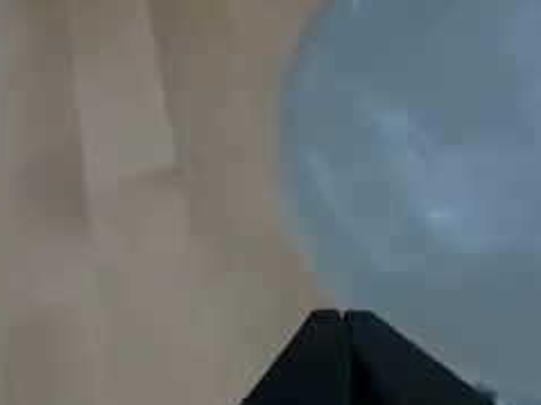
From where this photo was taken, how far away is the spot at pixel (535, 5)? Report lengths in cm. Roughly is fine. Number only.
13
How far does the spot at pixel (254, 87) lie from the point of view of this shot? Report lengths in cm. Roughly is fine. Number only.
35
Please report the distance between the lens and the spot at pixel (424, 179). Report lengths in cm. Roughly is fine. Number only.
13
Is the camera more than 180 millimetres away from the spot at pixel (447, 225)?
No
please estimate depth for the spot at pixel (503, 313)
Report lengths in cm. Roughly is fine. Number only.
12
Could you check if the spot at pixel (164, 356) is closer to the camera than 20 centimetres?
No
